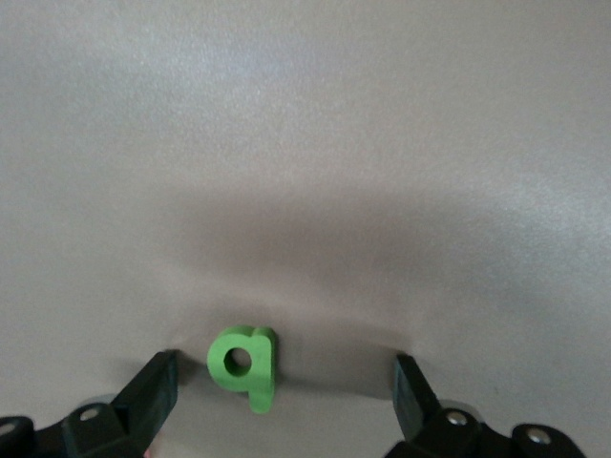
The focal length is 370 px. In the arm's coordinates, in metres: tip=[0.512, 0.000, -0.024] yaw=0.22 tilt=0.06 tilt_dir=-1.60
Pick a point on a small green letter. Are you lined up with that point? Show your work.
Small green letter: pixel (255, 379)
Going straight down, the gripper lands at: (285, 372)
Error right in the picture ≈ -0.009 m
Error up in the picture ≈ 0.010 m
Picture right, in the arm's axes = (cos(yaw), sin(yaw)) = (cos(0.22), sin(0.22)) = (0.976, 0.218)
Picture up, in the arm's axes = (-sin(yaw), cos(yaw)) = (-0.218, 0.976)
Move = error right × picture right + error up × picture up = -0.009 × (0.976, 0.218) + 0.010 × (-0.218, 0.976) = (-0.011, 0.008) m
Target = tip + move = (0.512, 0.000) + (-0.011, 0.008) = (0.501, 0.008) m
Length of the move = √((-0.011)² + 0.008²) = 0.014 m
Lined up (within 0.02 m)? 0.014 < 0.02, so yes
